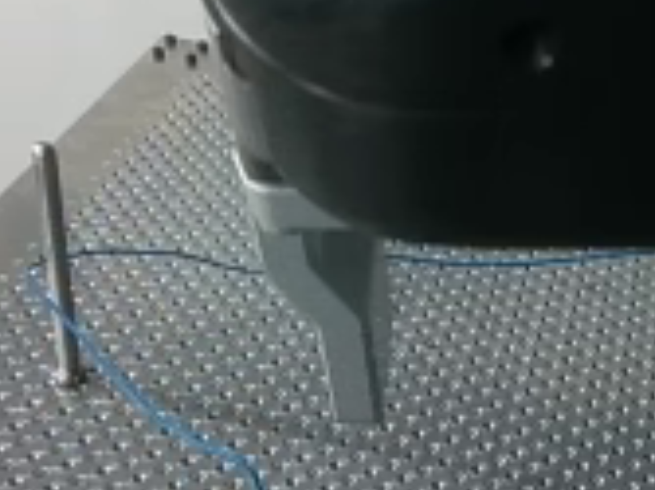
Estimate the camera's range to the surface at column 68, row 452. -> Maybe 0.686 metres.
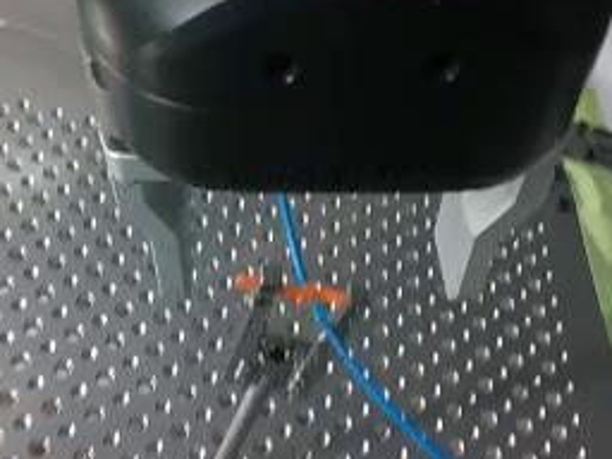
Estimate the camera's range to the surface at column 209, row 364. -> Maybe 0.363 metres.
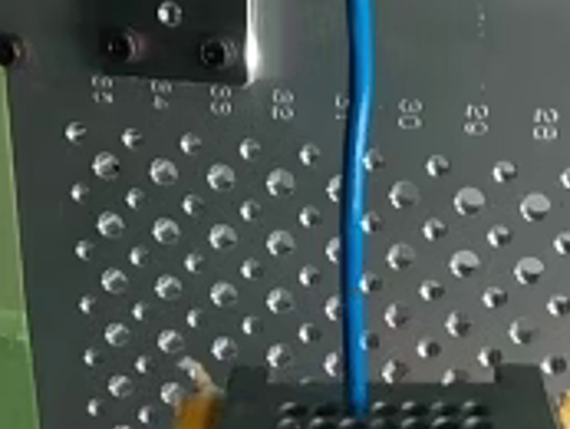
Estimate the camera's range to the surface at column 532, row 272. -> Maybe 0.298 metres.
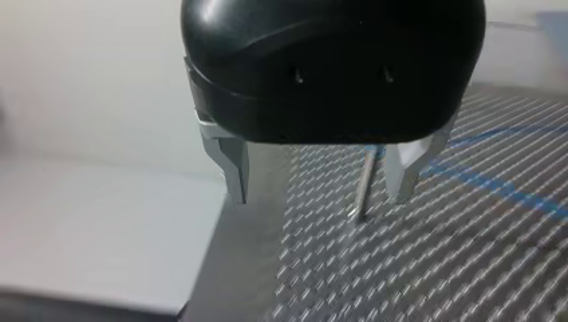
Estimate the camera's range to the thin upright post at column 362, row 188. -> Maybe 0.379 metres.
